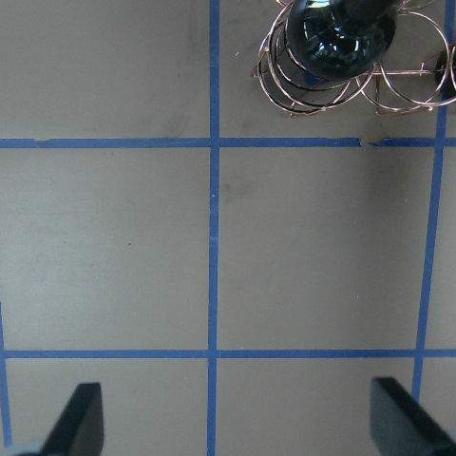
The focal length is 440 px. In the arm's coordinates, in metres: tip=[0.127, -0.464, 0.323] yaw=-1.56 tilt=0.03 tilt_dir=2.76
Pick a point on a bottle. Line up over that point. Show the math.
Bottle: at (336, 37)
Spot straight below the gripper: (216, 244)
Error right in the picture ≈ 0.075 m
Error up in the picture ≈ 0.162 m
Picture right, in the arm's axes = (cos(yaw), sin(yaw)) = (cos(-1.56), sin(-1.56)) = (0.011, -1.000)
Picture up, in the arm's axes = (-sin(yaw), cos(yaw)) = (1.000, 0.011)
Move = error right · picture right + error up · picture up = 0.075 · (0.011, -1.000) + 0.162 · (1.000, 0.011) = (0.163, -0.073) m
Goal = tip + move = (0.127, -0.464) + (0.163, -0.073) = (0.290, -0.537) m
Distance to move = √(0.163² + (-0.073)²) = 0.179 m
Lined up already (within 0.02 m)? 0.179 ≥ 0.02, so no
